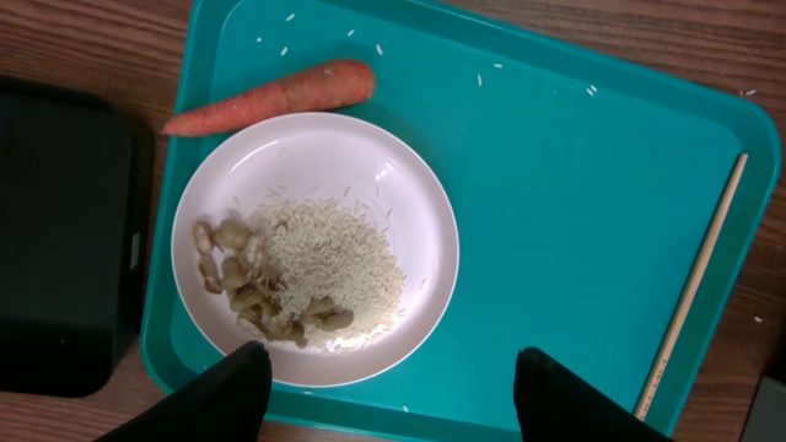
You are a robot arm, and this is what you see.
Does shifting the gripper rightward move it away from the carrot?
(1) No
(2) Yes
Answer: (2) Yes
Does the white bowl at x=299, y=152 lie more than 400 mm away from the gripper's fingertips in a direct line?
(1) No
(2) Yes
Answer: (1) No
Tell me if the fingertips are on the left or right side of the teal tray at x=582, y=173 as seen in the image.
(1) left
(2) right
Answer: (1) left
